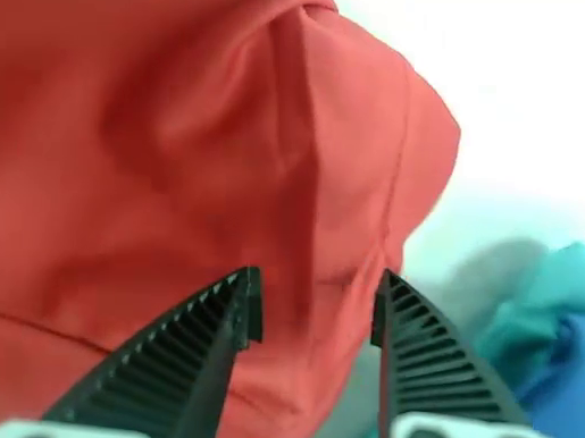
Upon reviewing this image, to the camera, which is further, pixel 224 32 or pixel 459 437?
pixel 224 32

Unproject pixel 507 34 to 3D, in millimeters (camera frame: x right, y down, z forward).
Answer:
(68, -59, 164)

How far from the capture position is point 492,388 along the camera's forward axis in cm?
8.7

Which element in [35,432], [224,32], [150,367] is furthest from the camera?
[224,32]

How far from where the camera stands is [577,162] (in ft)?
0.572

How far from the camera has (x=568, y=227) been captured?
17.7 centimetres

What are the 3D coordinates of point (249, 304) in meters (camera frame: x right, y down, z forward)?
(-0.011, 0.021, 0.126)

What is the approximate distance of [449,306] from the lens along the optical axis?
17.2cm

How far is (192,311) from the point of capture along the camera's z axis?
113 millimetres

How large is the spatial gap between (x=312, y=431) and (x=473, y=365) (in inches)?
3.56

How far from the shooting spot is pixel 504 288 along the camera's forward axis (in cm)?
17.5

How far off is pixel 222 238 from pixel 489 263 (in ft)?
0.293

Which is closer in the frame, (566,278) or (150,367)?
(150,367)

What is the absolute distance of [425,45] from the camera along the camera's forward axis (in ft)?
0.521

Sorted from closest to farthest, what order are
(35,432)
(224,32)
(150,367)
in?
(35,432) < (150,367) < (224,32)

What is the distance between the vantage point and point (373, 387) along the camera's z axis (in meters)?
0.171

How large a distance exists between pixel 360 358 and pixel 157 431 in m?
0.097

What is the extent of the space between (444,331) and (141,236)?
0.309 ft

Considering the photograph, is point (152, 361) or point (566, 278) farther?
point (566, 278)

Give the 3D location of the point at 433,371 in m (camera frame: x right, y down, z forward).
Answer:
(0.025, 0.027, 0.092)

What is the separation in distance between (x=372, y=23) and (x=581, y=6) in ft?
0.237

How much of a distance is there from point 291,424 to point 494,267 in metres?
0.085

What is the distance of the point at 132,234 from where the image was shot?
0.156 metres
